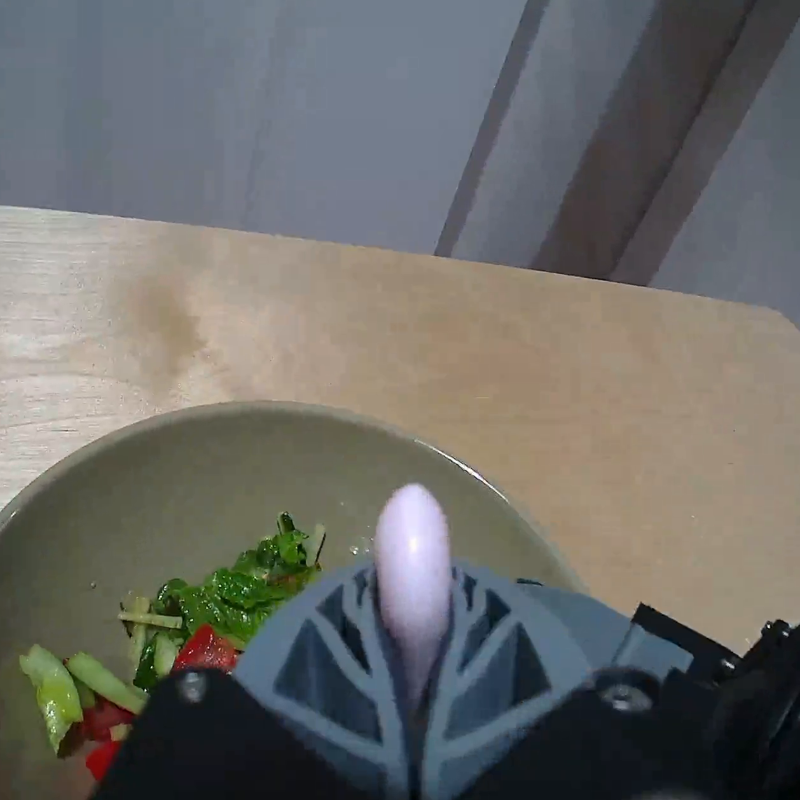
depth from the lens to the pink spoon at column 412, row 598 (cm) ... 10
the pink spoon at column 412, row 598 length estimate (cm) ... 4
